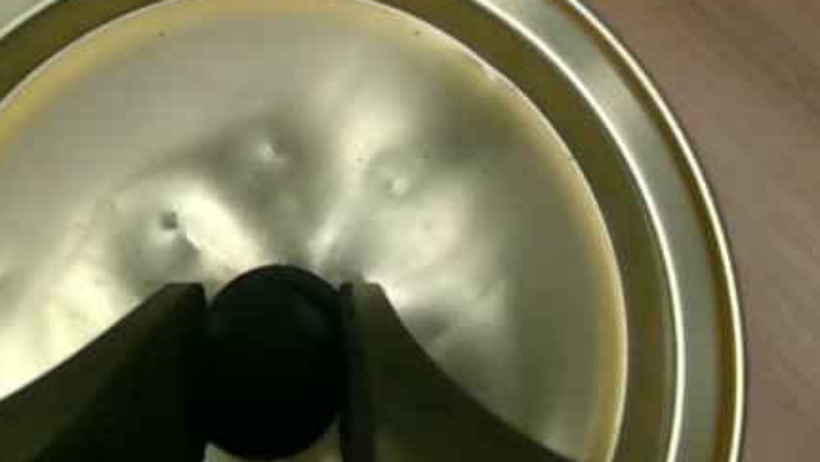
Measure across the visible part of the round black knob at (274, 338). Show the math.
Real span ≈ 2.8 cm
Opposite edges: (274, 266), (274, 459)
Span in pixels = 459 - 266 = 193 px
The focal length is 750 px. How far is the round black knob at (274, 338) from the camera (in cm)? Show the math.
Depth = focal length × real span / span in pixels = 750 × 2.8 / 193 = 10.9 cm
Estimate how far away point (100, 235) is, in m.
0.15
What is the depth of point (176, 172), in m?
0.15
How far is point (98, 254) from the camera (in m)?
0.15
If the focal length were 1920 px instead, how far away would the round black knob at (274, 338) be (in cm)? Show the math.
Depth = focal length × real span / span in pixels = 1920 × 2.8 / 193 = 27.9 cm
